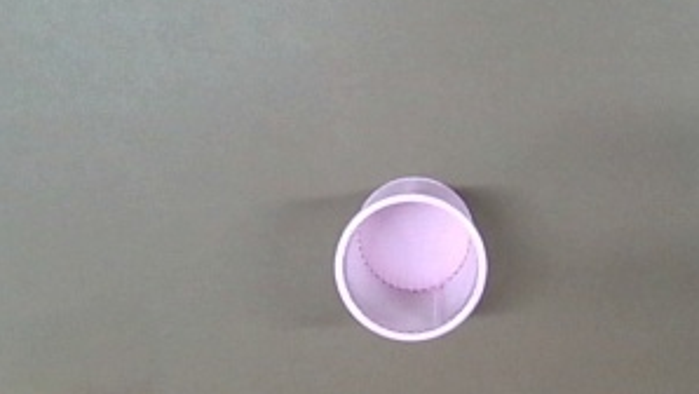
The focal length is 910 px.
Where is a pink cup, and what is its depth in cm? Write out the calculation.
Pixel: (411, 256)
Edges: (374, 192), (443, 330)
Span in the image = √((443 − 374)² + (330 − 192)²) = 154 px
Real span ≈ 9.5 cm
Distance = focal length × real span / span in the image = 910 × 9.5 / 154 = 56.1 cm
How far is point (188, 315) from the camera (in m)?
0.644
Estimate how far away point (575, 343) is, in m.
0.652
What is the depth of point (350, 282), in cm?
56.5
